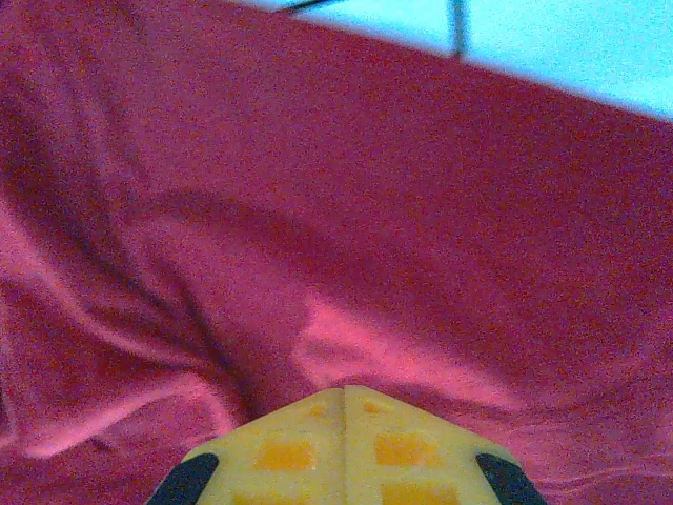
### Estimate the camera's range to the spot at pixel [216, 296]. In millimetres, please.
Approximately 185 millimetres.

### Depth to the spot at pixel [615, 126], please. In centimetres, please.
13.3 centimetres from the camera.

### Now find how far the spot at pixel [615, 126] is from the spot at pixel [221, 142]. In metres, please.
They're about 0.148 metres apart.

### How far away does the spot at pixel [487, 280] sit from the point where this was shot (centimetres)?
It's roughly 14.8 centimetres from the lens.

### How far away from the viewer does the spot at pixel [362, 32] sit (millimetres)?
Roughly 161 millimetres.

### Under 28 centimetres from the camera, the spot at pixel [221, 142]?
Yes.

